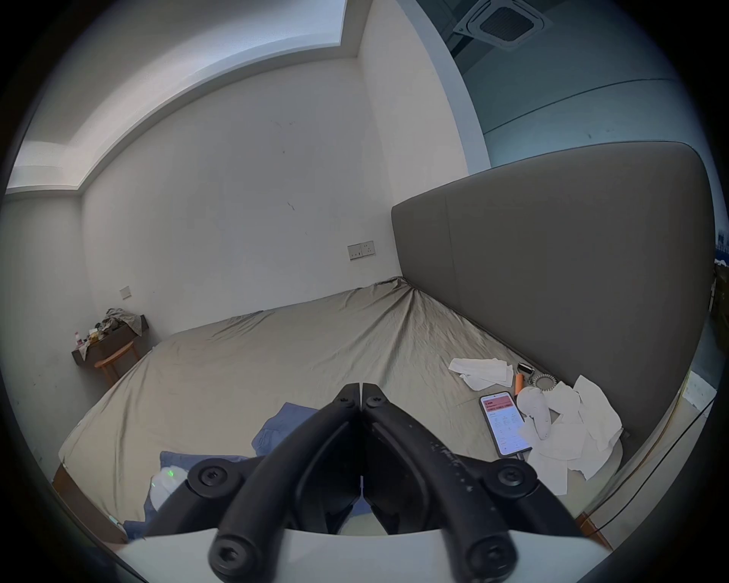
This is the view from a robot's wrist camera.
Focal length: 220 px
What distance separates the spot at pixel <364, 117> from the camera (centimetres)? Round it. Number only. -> 119
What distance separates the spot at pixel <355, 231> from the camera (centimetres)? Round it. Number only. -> 140
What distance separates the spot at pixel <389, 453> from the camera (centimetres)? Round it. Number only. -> 6
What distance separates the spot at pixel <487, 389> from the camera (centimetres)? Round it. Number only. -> 43
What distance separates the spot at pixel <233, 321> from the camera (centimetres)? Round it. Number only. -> 132
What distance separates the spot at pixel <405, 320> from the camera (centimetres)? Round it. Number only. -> 87
